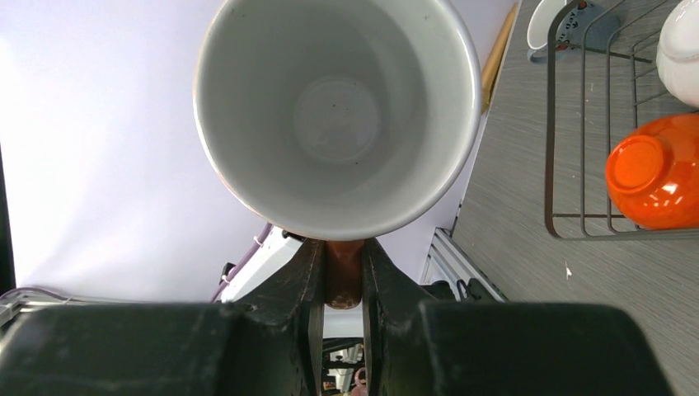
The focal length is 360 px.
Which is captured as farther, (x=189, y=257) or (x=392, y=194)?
(x=189, y=257)

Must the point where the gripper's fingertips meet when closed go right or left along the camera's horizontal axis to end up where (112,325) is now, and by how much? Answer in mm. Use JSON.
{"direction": "left", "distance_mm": 19}

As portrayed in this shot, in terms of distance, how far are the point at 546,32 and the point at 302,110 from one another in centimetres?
43.4

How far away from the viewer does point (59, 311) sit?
0.109ft

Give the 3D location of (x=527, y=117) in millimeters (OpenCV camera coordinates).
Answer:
(292, -135, 587)

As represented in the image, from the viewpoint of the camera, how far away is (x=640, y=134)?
315 mm

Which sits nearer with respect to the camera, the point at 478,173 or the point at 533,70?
the point at 533,70

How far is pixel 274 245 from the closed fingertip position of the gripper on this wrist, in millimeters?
269

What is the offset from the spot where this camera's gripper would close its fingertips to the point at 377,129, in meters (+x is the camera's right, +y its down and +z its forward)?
(0.013, -0.045, -0.005)

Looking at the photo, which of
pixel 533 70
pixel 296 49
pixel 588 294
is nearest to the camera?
pixel 296 49

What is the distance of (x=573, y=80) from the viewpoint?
0.501 metres

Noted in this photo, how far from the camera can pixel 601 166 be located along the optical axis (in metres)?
0.434

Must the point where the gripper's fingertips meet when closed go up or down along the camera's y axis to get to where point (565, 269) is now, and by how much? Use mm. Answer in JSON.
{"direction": "down", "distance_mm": 75}

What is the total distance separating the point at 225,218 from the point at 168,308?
781mm

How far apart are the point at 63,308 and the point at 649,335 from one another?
47.1cm

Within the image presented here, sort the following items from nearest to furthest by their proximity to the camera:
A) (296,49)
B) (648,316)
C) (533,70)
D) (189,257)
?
1. (296,49)
2. (648,316)
3. (533,70)
4. (189,257)

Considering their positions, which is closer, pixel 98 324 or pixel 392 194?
pixel 98 324

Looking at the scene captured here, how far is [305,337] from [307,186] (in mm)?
69

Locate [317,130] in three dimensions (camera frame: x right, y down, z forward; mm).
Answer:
(-14, -28, 146)

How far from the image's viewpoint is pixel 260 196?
0.103 meters

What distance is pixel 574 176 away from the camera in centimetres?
47.4

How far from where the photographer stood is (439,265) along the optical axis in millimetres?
815

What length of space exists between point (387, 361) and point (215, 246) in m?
0.801

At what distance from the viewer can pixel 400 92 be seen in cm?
12.9

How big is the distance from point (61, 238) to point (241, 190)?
86.2cm

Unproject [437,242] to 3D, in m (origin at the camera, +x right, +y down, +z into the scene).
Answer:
(0.204, 0.102, 0.851)

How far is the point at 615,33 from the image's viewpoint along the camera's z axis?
43.2cm
